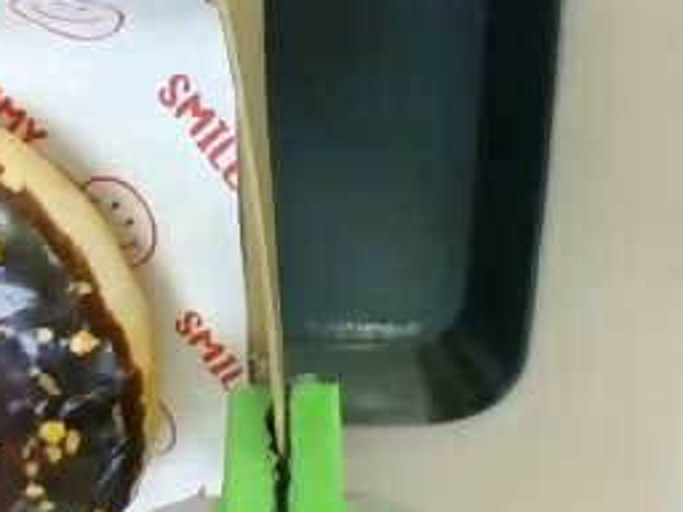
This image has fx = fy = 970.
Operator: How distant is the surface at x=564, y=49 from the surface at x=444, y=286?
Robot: 9.2 cm
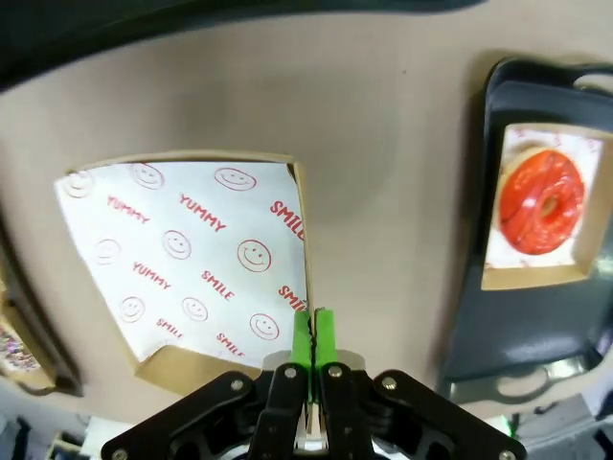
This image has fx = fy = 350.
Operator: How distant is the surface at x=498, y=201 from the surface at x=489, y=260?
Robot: 6.7 cm
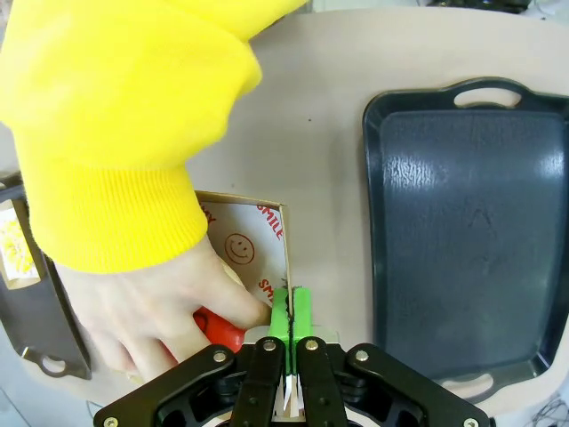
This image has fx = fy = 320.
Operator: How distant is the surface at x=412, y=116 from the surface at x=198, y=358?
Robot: 30.3 cm
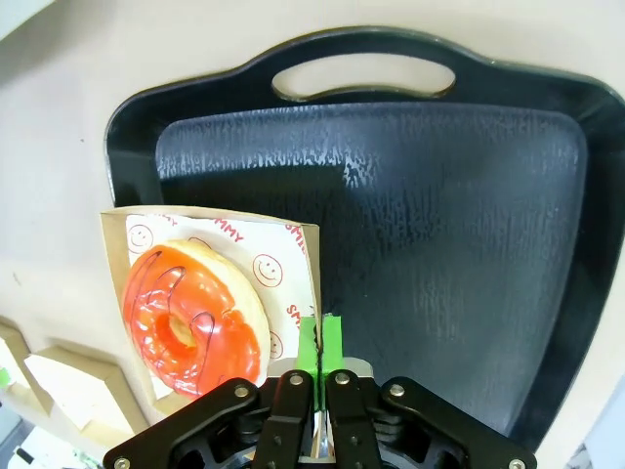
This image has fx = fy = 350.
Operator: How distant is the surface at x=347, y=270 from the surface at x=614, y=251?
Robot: 15.6 cm
